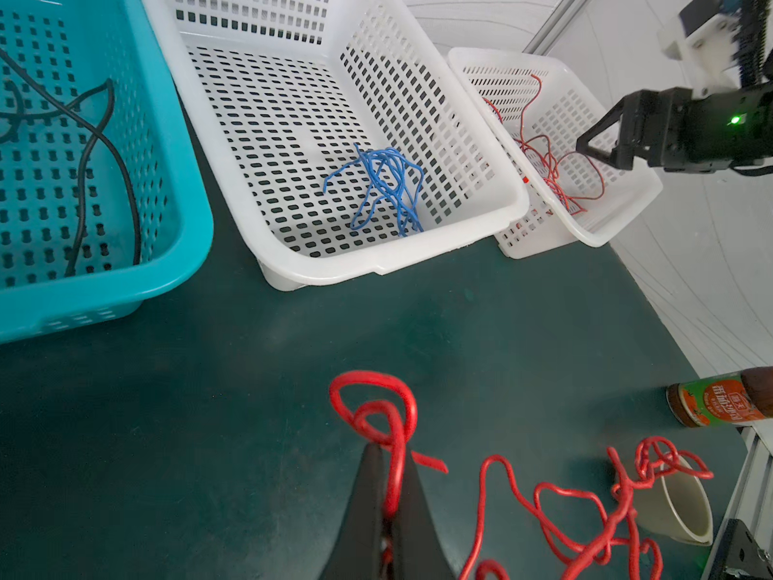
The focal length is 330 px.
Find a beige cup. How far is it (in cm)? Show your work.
Pixel: (672, 518)
Edge pixels: (671, 537), (678, 472)
Size in pixels = √((678 - 671)² + (537 - 472)²) = 65 px
Physical size ≈ 6.1 cm
Depth = focal length · physical size / size in pixels = 330 · 6.1 / 65 = 31.0 cm
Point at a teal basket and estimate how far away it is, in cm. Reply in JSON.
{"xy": [2, 192], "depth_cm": 20.9}
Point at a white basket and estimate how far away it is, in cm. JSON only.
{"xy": [301, 79], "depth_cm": 38.1}
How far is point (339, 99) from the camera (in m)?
0.396
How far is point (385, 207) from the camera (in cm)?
35.3
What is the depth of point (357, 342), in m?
0.277
